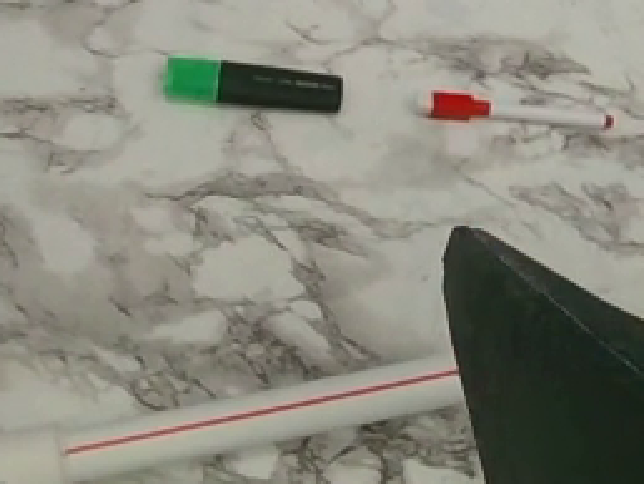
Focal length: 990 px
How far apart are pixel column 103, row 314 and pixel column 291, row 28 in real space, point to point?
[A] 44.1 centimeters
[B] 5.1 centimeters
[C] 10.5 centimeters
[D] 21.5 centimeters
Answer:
D
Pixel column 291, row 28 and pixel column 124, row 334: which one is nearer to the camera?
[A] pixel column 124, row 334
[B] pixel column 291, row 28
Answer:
A
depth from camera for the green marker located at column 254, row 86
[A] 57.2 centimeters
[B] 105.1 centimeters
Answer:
A
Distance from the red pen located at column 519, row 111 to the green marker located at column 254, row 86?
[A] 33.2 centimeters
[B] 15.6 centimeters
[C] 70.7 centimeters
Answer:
B
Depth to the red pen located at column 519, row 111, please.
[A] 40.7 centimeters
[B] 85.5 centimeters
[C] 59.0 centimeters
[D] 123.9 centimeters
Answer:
C
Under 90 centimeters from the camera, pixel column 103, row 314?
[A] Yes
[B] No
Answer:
A
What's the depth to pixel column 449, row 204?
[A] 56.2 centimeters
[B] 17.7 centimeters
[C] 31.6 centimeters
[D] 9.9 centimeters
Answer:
A
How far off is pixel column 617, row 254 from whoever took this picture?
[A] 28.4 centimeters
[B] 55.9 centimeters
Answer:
B
